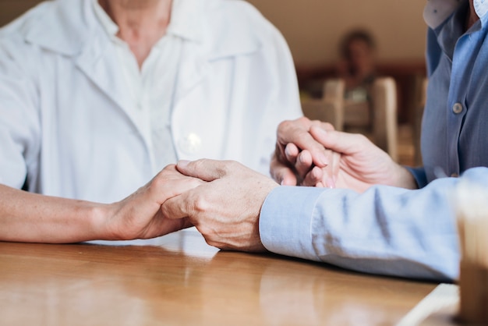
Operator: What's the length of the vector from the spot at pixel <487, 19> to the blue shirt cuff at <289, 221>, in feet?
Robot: 1.6 ft
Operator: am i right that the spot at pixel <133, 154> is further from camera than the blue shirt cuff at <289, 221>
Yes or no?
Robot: yes
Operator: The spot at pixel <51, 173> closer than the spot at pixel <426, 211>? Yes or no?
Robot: no
